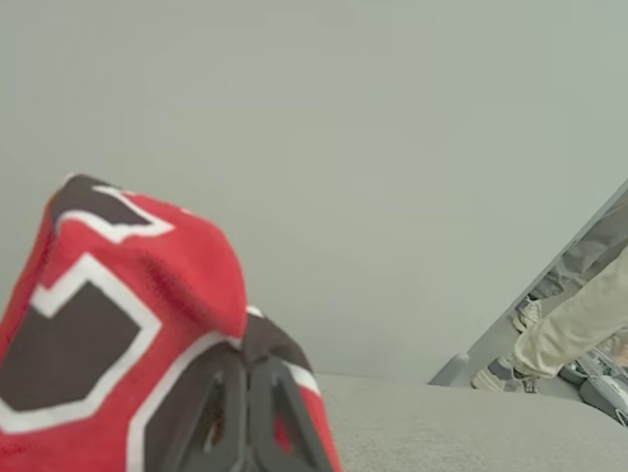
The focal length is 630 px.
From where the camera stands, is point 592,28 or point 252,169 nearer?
point 252,169

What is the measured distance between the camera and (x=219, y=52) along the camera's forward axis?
581mm

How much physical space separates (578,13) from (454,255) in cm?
34.3

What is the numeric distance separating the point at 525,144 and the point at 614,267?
960mm

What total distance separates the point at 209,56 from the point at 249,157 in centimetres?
12.0

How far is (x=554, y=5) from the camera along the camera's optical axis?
759 mm

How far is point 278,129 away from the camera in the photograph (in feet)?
2.173

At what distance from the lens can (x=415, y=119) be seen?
2.469 feet

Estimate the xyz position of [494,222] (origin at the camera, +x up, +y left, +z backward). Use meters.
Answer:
(0.015, -0.257, -0.959)

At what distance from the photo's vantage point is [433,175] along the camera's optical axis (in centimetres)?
83.0

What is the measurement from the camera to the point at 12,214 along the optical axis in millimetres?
564

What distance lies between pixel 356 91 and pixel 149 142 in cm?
22.5

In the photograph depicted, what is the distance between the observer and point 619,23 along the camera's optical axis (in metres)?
0.833

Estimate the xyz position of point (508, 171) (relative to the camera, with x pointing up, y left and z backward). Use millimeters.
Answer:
(82, -257, -903)

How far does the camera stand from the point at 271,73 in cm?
62.1

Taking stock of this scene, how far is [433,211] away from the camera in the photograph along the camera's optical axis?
34.34 inches

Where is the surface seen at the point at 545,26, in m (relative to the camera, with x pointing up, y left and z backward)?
(0.230, -0.254, -0.772)

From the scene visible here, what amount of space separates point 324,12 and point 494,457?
42.8cm

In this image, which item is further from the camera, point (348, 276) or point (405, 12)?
point (348, 276)

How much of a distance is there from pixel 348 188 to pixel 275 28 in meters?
0.227
